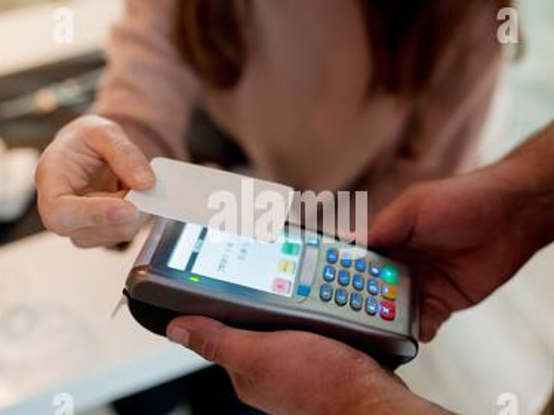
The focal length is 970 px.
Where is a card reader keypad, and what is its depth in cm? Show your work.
Location: (359, 285)
Endpoints: (320, 267), (396, 303)
Apparent size = sqrt((396 - 320)^2 + (303 - 267)^2) = 84 px
Physical size: about 5.0 cm
Depth = focal length * physical size / apparent size = 970 * 5.0 / 84 = 57.7 cm
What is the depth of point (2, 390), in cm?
70.9
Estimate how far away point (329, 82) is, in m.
0.866
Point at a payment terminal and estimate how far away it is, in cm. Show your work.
Location: (276, 288)
Endpoints: (134, 267), (415, 309)
Apparent size = sqrt((415 - 134)^2 + (309 - 267)^2) = 284 px
Physical size: about 16.0 cm
Depth = focal length * physical size / apparent size = 970 * 16.0 / 284 = 54.6 cm
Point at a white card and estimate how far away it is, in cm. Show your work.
Location: (215, 199)
Endpoints: (128, 193), (288, 212)
Apparent size = sqrt((288 - 128)^2 + (212 - 193)^2) = 161 px
Physical size: about 8.4 cm
Depth = focal length * physical size / apparent size = 970 * 8.4 / 161 = 50.6 cm
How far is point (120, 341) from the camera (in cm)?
71.7
